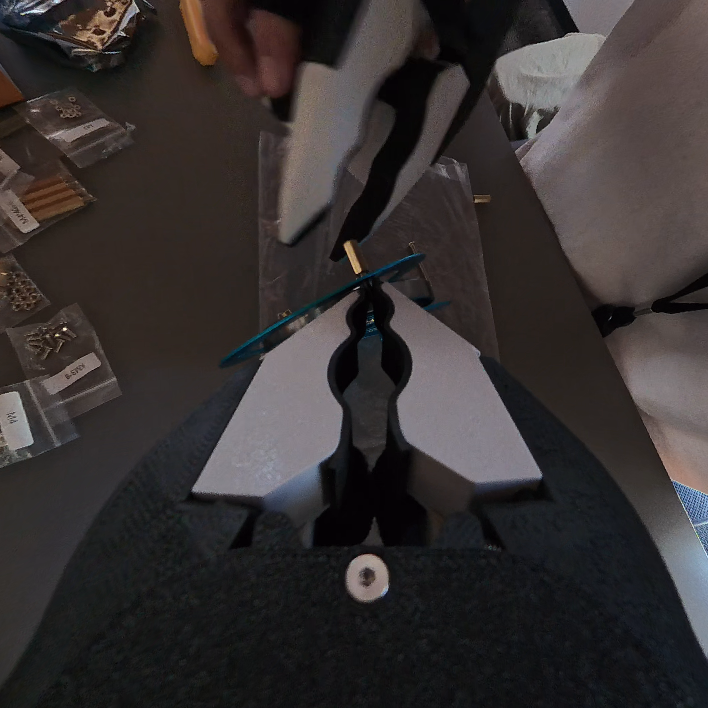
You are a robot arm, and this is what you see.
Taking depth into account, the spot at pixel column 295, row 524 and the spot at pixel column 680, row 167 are 0.299 m apart.
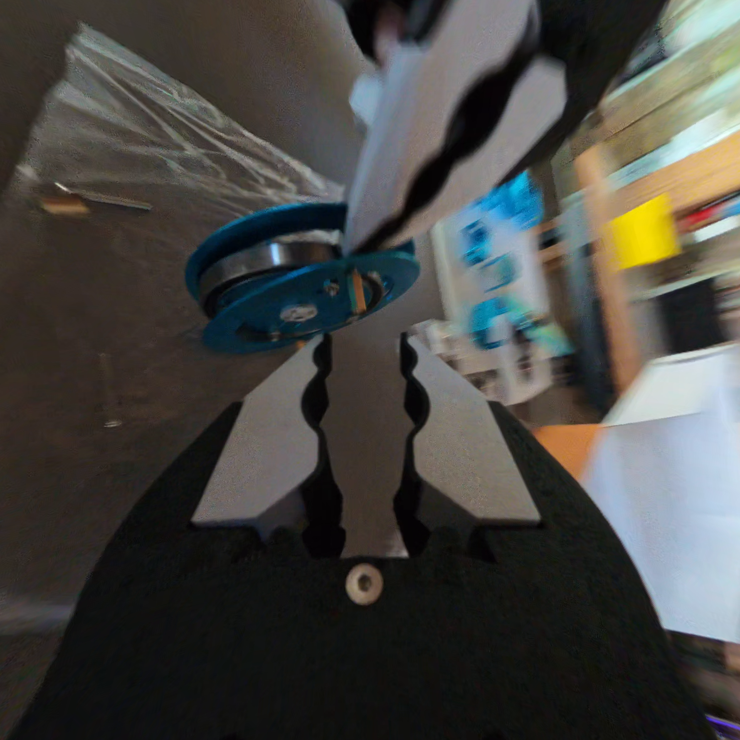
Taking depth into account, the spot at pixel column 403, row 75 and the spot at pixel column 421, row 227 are 0.047 m apart.
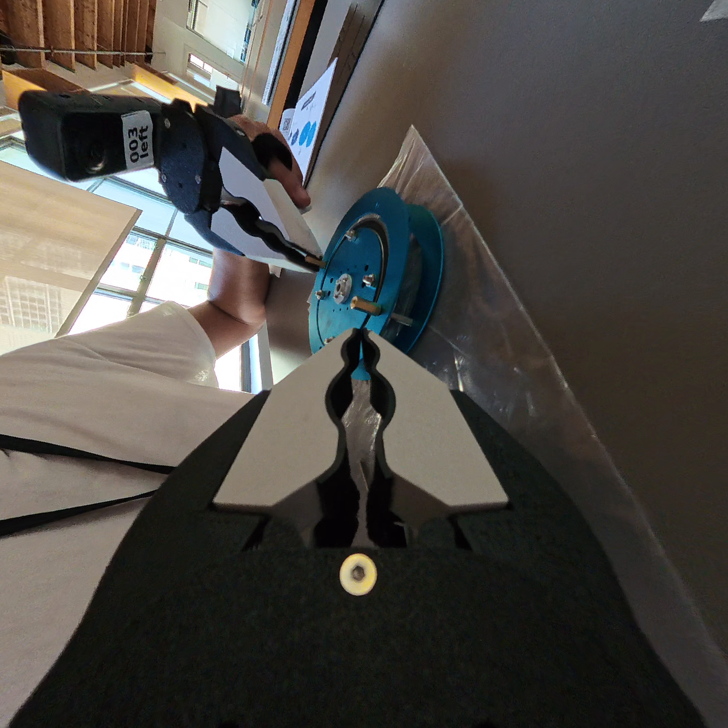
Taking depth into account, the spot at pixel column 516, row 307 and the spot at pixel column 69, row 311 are 2.808 m apart.
